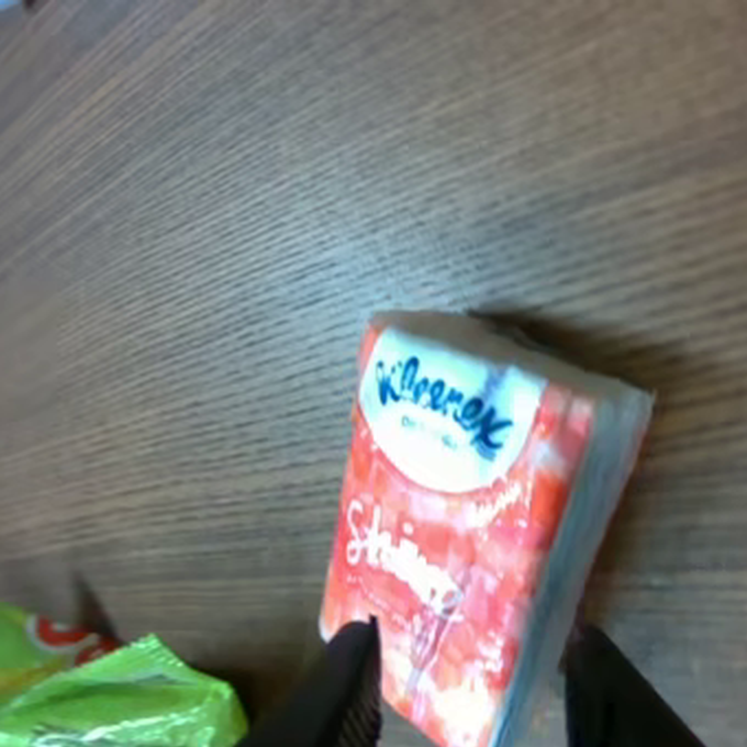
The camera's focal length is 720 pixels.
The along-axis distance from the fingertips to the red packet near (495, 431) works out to 3.0 centimeters.
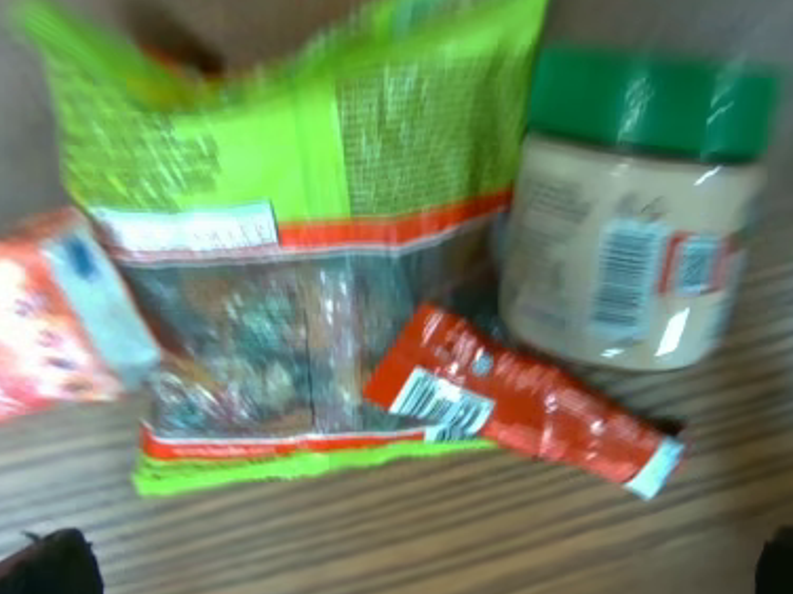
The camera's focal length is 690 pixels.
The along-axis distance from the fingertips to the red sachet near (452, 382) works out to 10.8 centimeters.
